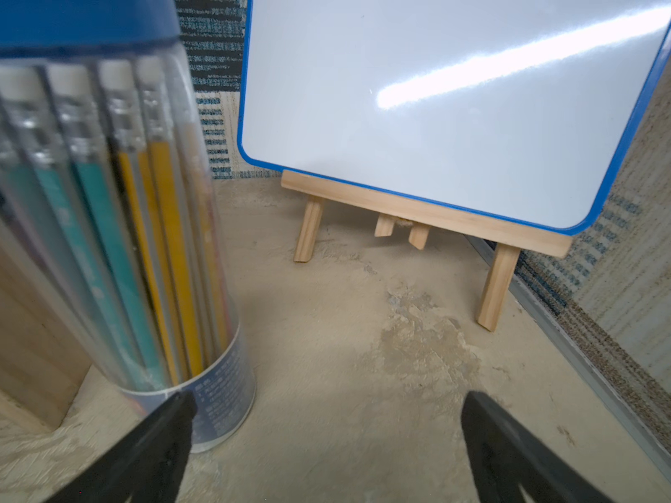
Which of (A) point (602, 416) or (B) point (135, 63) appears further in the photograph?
(A) point (602, 416)

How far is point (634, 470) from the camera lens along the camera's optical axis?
0.597ft

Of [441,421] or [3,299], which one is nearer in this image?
[3,299]

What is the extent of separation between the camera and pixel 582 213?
0.20m

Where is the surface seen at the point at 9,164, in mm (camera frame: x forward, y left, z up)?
(61, 72, 18)

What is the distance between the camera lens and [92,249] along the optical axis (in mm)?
77

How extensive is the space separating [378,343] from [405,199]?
4.37 inches

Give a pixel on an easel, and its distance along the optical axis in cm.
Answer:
[454,100], 21.2 cm

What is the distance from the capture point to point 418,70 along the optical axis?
0.21 meters

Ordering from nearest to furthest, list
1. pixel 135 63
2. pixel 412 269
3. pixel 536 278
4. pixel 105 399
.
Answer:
1. pixel 135 63
2. pixel 105 399
3. pixel 412 269
4. pixel 536 278

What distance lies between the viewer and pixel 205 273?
0.11 metres

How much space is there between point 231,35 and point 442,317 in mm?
414

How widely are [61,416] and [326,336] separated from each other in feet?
0.59

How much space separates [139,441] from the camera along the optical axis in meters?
0.07

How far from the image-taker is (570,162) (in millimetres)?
199

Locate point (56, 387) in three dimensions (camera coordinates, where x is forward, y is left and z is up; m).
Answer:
(0.172, 0.174, -0.079)

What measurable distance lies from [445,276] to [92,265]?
0.938ft

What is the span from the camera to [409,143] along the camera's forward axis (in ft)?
0.75
